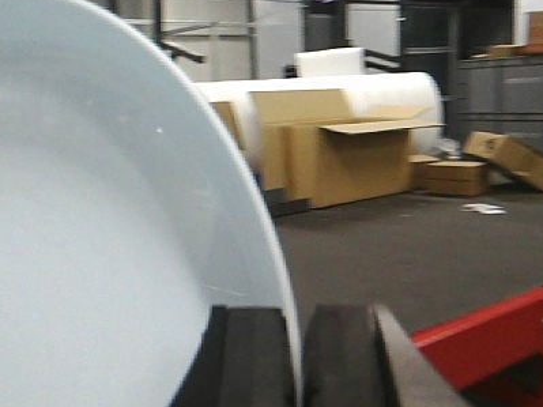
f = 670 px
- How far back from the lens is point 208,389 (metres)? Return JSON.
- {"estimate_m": 0.095}
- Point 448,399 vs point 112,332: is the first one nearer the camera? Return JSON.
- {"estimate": true}
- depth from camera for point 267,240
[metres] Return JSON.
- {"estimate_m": 0.145}
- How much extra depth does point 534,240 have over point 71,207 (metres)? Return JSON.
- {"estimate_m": 1.224}
